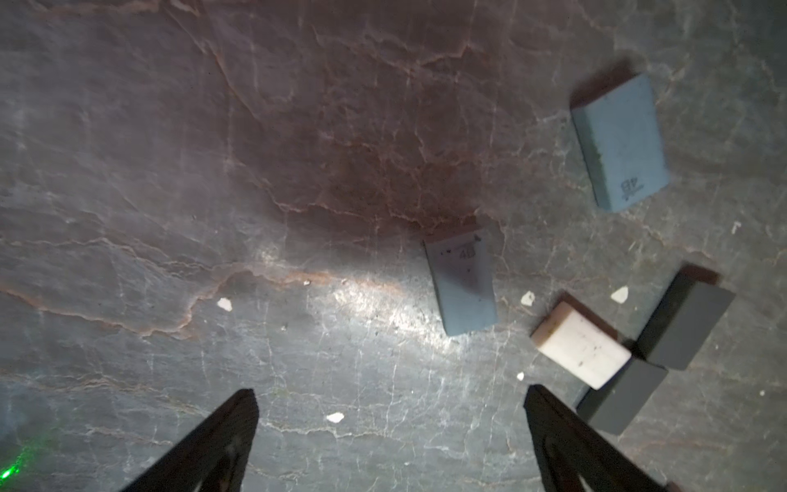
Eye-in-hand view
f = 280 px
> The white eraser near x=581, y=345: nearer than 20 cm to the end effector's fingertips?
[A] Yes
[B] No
[A]
